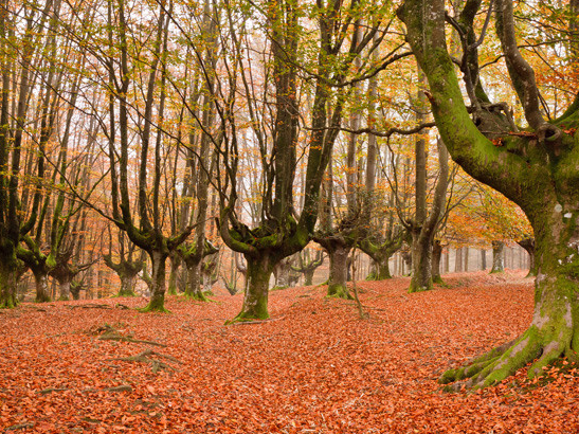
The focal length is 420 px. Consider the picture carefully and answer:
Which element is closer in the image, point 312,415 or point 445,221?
point 312,415

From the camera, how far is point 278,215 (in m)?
10.5

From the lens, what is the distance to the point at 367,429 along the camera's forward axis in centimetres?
435

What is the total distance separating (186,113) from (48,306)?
856cm

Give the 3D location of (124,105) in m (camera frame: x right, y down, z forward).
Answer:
(-4.32, -2.93, 11.15)

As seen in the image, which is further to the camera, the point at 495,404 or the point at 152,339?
the point at 152,339

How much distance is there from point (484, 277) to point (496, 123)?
1686 cm

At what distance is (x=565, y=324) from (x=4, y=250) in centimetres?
1365

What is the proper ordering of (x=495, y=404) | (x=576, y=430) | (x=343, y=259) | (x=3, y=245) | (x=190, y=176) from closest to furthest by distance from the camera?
(x=576, y=430)
(x=495, y=404)
(x=3, y=245)
(x=343, y=259)
(x=190, y=176)

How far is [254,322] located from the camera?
32.6 ft

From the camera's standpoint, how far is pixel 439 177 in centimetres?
1415

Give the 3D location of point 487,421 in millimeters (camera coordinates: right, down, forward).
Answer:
(1835, 1893, 3946)

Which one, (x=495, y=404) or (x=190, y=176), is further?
(x=190, y=176)

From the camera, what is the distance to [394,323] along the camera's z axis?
902 centimetres

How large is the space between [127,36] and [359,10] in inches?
232

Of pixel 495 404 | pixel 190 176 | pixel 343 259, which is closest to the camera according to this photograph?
pixel 495 404

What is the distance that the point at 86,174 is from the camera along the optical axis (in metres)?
19.2

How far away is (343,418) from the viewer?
472 centimetres

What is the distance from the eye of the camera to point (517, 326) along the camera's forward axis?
7951 mm

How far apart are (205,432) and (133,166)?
71.1ft

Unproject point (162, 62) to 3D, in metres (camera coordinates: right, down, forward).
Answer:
(-2.59, -3.15, 8.64)

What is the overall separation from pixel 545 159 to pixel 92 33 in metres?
8.57

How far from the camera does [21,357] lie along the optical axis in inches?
222
